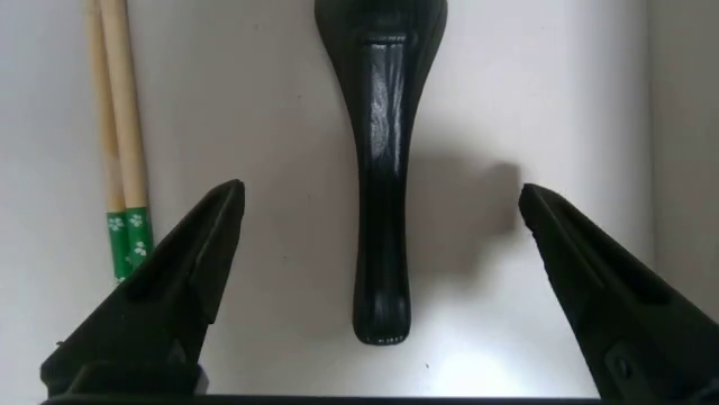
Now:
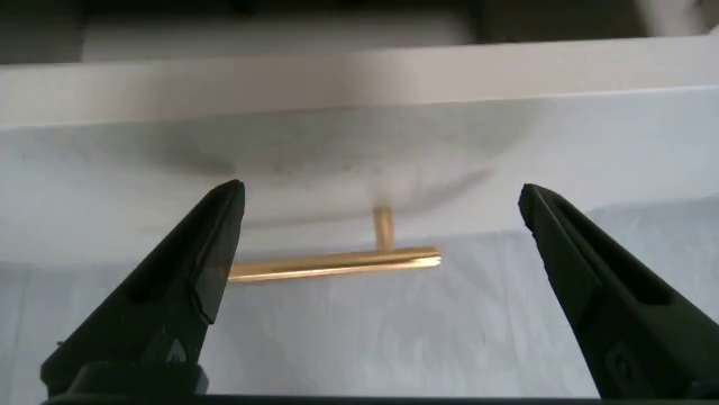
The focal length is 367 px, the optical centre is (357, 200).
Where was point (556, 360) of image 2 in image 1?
hidden
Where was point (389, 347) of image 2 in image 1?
hidden
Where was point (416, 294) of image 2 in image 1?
hidden
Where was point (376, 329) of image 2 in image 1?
hidden
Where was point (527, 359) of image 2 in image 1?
hidden
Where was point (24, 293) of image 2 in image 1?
out of view
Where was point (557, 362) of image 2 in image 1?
hidden
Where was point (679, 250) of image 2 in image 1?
out of view
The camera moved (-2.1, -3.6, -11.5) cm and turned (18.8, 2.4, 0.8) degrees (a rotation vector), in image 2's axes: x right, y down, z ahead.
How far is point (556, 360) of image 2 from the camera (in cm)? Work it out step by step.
Match in image 1: hidden, so can't triangulate
Depth ~ 62.0 cm
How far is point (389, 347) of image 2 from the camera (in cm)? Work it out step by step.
Match in image 1: hidden, so can't triangulate
Depth ~ 61.3 cm
